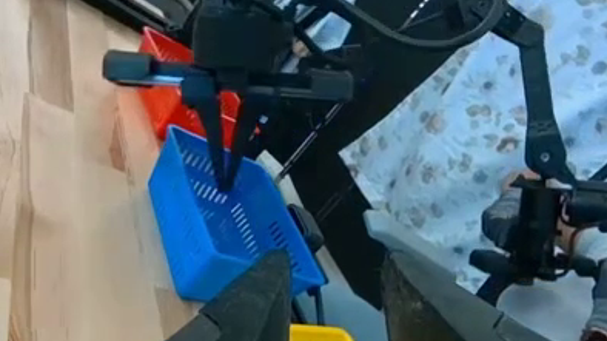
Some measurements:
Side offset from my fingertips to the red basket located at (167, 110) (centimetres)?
14.6 centimetres left
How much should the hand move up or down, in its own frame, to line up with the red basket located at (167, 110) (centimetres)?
4.4 centimetres down
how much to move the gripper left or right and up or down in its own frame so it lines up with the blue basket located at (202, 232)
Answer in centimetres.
7.5 centimetres left, then 8.9 centimetres down
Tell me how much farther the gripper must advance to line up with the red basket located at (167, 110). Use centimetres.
41.9 centimetres
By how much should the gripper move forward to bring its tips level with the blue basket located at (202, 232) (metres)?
0.215 metres
